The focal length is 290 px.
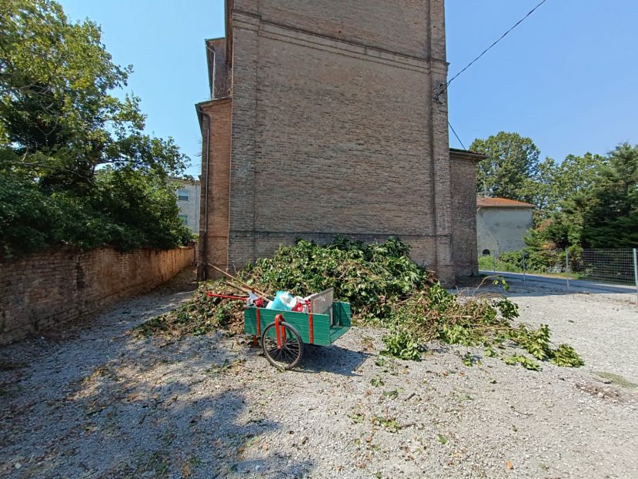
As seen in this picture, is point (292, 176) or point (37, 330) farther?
point (292, 176)

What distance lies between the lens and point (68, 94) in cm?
927

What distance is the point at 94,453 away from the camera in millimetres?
2637

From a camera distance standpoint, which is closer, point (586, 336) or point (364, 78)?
point (586, 336)

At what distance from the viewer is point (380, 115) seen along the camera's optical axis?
11477 millimetres

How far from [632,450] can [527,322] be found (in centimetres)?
468

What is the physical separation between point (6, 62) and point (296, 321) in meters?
10.9

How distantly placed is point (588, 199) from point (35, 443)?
2518 centimetres

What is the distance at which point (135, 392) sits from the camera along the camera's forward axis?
3.75 meters

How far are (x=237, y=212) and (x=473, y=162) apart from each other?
12754mm

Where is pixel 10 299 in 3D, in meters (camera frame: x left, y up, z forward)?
(5.56, -1.07, 5.16)

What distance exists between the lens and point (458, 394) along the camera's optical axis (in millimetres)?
3633

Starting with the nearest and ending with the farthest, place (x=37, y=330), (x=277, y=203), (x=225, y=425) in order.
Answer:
(x=225, y=425) → (x=37, y=330) → (x=277, y=203)

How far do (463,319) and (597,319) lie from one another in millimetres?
4208

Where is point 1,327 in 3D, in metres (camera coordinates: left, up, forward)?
(5.48, -1.52, 4.95)

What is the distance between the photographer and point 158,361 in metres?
4.74

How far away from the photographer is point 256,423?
3.06 metres

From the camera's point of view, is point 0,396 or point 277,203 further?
point 277,203

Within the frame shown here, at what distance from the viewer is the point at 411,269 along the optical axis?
8.57 metres

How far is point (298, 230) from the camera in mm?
10227

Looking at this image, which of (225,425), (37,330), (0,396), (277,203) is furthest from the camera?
(277,203)

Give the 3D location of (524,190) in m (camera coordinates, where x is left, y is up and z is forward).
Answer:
(-27.86, 6.63, 38.88)

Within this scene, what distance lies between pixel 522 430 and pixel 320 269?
5048mm
